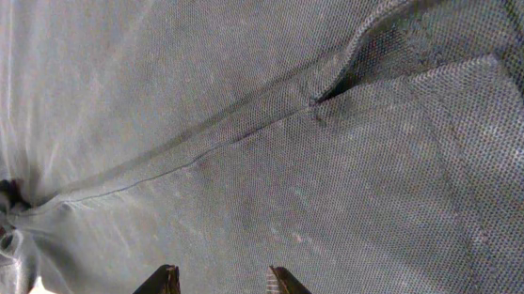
**Question:** how far ahead of the gripper tips is the black garment at pixel column 227, row 137 along its axis
**Answer:** Around 2.6 inches to go.

**Question:** Gripper frame: the black garment at pixel column 227, row 137's up/down offset from the tool axis?
**Answer:** That's 0.9 inches up, gripper frame.

